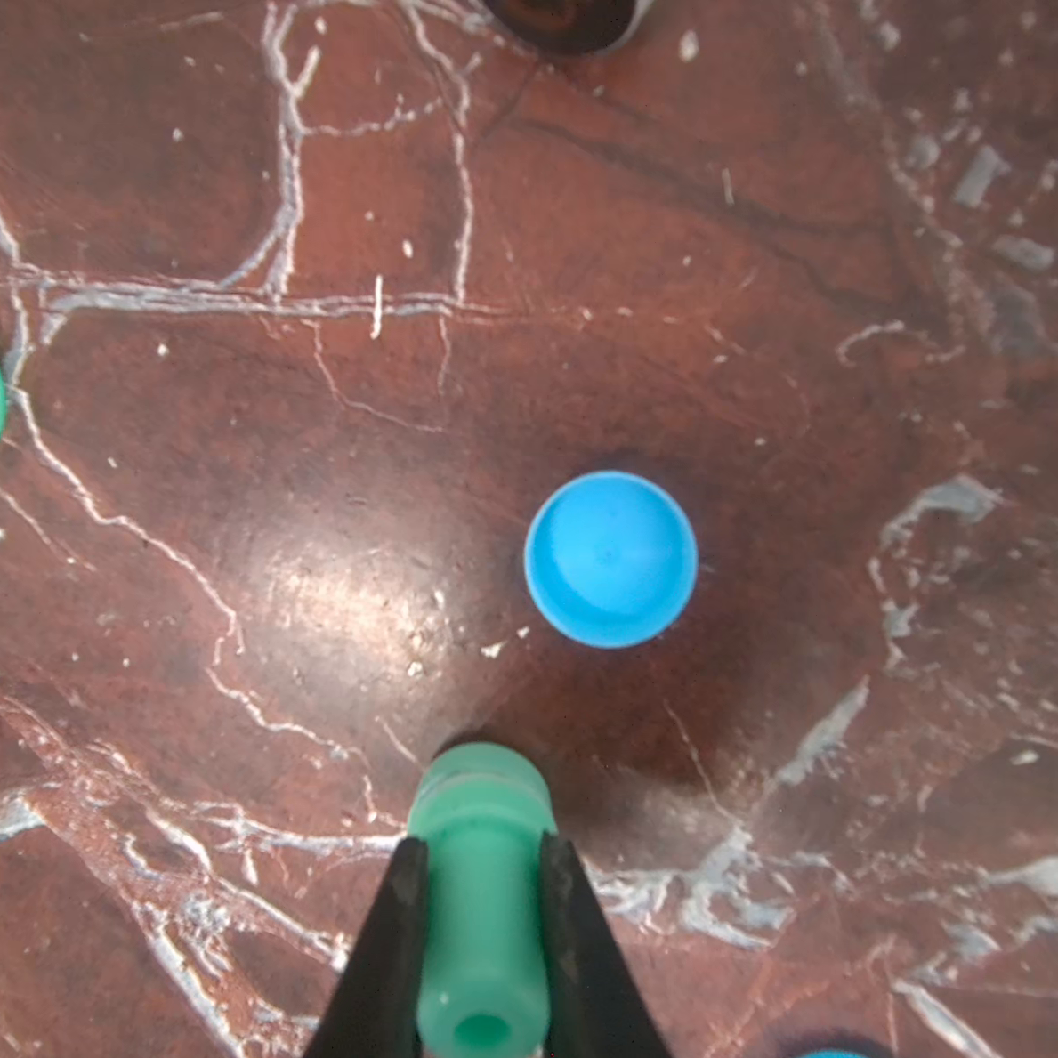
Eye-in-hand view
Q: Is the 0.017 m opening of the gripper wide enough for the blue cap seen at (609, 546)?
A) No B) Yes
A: A
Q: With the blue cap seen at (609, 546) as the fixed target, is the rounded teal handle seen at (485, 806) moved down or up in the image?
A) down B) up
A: B
